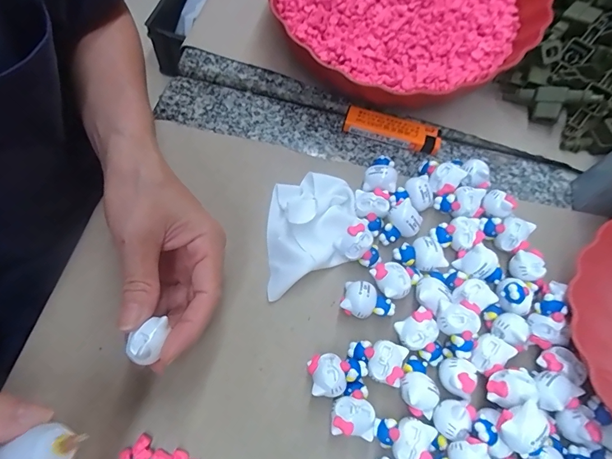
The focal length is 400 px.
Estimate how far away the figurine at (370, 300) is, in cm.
27.1
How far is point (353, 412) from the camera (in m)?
0.235
